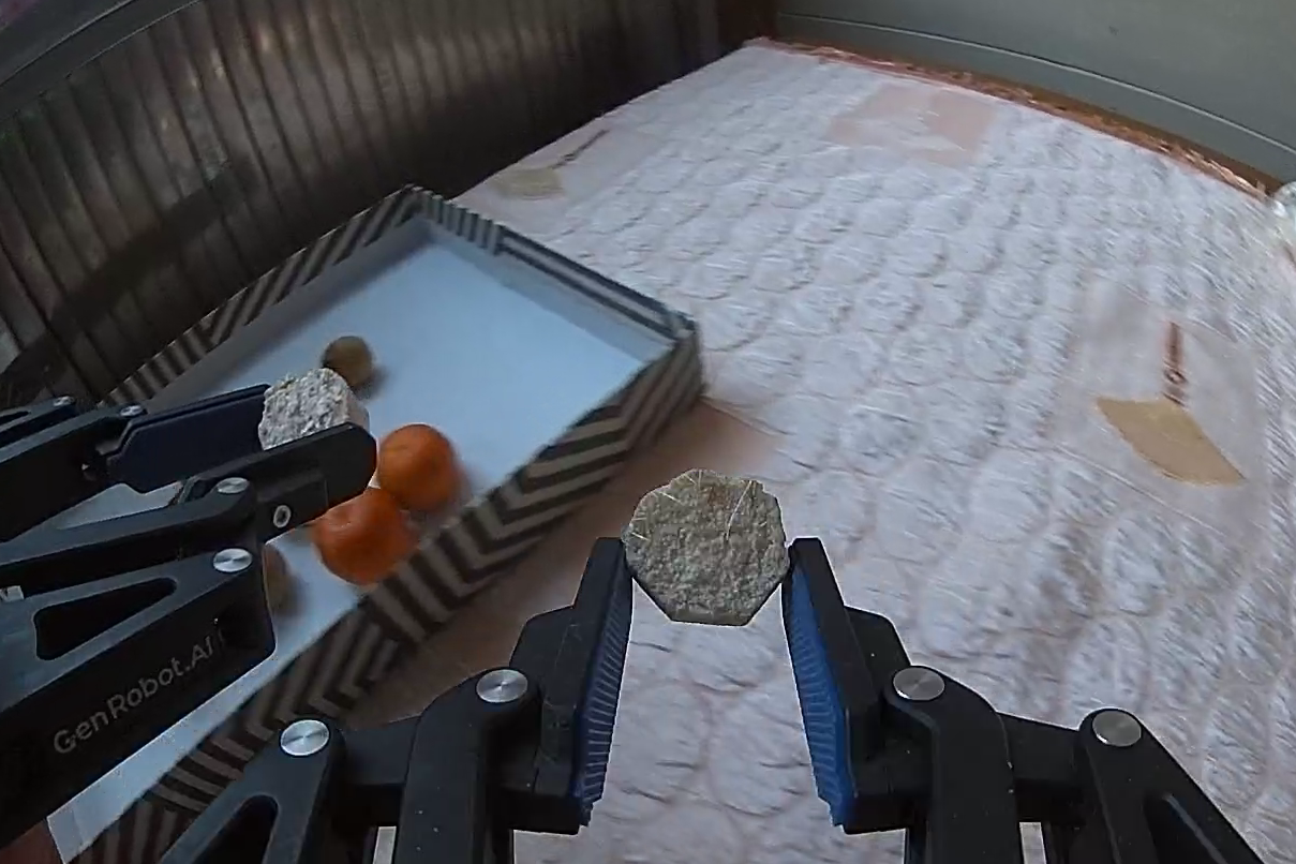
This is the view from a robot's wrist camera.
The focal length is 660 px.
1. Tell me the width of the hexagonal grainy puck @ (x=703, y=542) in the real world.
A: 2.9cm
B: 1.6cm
A
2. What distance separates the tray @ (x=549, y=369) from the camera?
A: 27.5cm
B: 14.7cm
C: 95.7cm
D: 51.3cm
A
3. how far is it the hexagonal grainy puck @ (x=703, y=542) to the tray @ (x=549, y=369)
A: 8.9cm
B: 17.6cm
B
